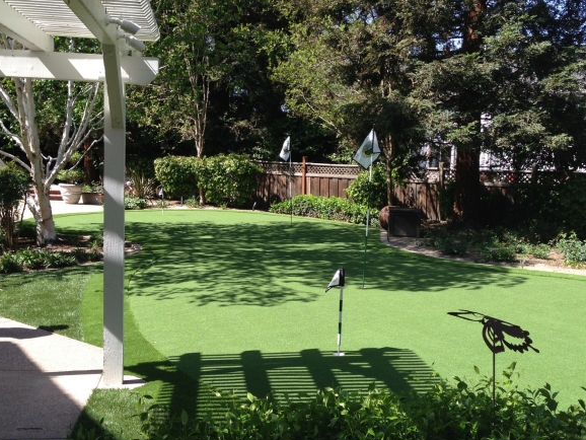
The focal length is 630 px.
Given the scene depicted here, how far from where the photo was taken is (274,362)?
577cm

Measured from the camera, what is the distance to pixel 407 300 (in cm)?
855

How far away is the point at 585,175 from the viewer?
1360 cm

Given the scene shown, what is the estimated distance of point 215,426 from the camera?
3219 millimetres

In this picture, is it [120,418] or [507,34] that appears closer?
[120,418]

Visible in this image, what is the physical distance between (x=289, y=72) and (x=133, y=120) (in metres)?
5.81

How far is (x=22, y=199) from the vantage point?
10.9m

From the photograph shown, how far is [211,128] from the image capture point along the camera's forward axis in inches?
937

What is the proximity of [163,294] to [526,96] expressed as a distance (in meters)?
8.72

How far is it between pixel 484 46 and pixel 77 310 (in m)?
10.0

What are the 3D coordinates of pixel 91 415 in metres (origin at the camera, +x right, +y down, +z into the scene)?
(-1.44, 1.39, 4.44)

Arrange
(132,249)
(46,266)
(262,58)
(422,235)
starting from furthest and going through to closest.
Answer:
(262,58) > (422,235) > (132,249) > (46,266)

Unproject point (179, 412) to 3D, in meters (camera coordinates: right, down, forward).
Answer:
(-0.82, 1.40, 4.54)

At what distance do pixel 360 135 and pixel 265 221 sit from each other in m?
4.15

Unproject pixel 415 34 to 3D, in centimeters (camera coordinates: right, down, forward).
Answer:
(270, -408, 1419)

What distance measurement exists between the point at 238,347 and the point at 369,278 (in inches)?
165

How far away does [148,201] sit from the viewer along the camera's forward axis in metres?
21.9

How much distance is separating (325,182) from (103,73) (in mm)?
15069

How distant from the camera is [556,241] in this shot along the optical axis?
12.9 meters

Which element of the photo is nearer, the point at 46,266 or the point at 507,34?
the point at 46,266

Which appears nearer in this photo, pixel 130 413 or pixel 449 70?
pixel 130 413

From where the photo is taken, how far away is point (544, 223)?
44.3ft

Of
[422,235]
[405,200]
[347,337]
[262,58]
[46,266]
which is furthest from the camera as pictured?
[262,58]
